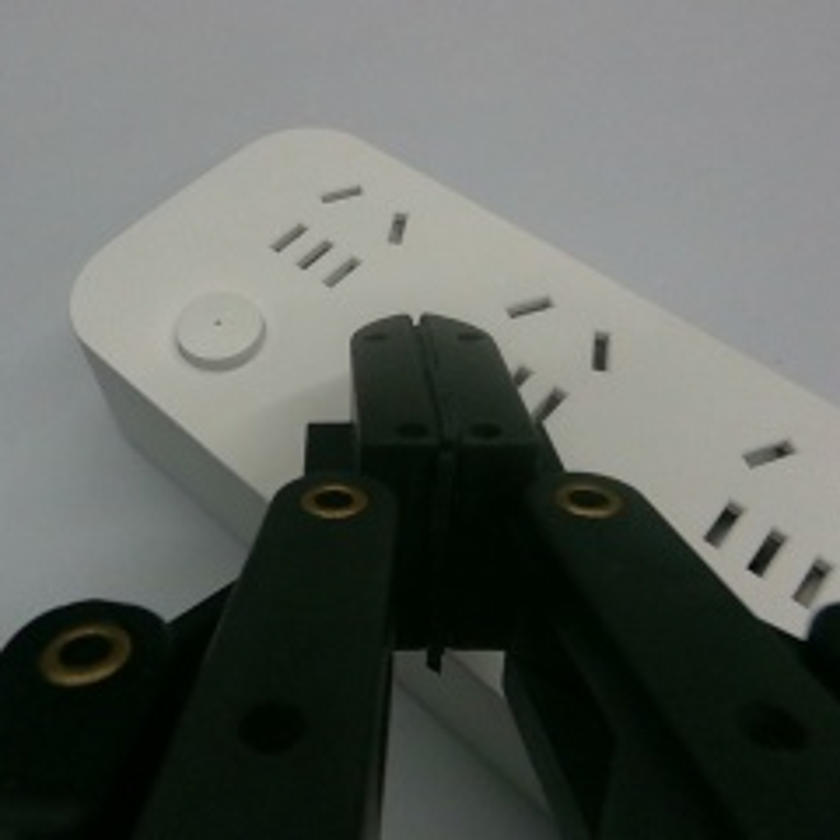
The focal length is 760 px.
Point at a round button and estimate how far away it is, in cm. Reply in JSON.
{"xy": [222, 323], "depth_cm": 12.2}
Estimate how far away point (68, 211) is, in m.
0.184
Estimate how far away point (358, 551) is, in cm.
6.8
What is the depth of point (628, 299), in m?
0.124
